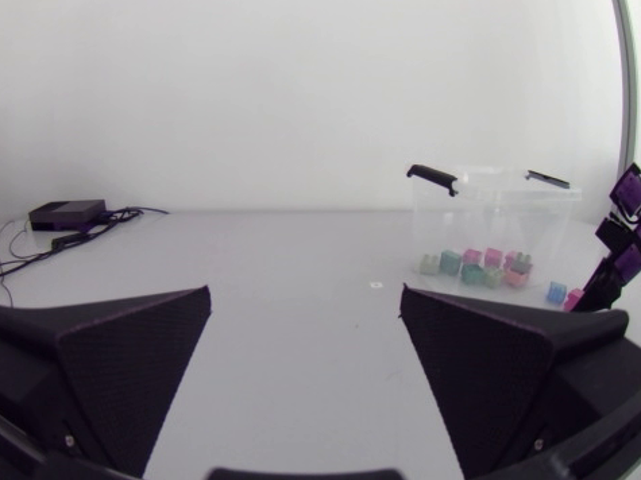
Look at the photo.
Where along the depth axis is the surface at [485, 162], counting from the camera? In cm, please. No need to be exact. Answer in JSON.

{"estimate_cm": 81}

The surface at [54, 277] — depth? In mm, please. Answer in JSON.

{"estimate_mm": 413}

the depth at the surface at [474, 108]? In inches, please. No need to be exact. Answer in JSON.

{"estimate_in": 29}

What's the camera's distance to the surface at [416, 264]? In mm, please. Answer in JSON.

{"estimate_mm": 505}

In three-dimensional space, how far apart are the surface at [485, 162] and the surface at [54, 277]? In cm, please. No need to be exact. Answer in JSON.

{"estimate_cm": 112}

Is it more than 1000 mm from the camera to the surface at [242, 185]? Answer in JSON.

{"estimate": false}

